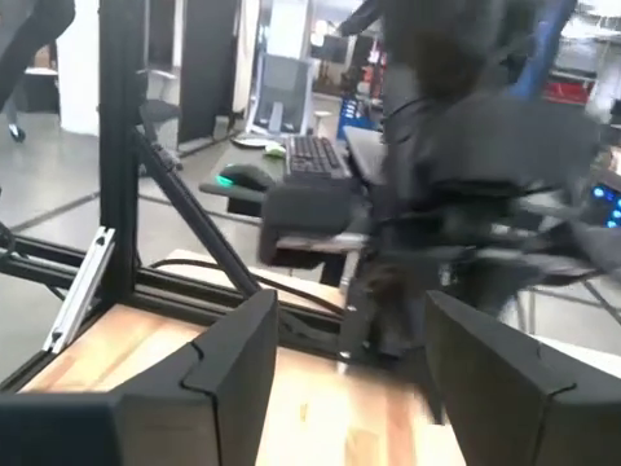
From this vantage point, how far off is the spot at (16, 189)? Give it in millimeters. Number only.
2681

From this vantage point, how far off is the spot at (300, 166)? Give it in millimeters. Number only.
985

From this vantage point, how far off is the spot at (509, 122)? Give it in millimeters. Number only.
161

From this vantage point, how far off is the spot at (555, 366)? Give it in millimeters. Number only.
66

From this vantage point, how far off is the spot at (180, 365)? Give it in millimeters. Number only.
66

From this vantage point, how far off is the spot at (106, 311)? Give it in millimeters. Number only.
538

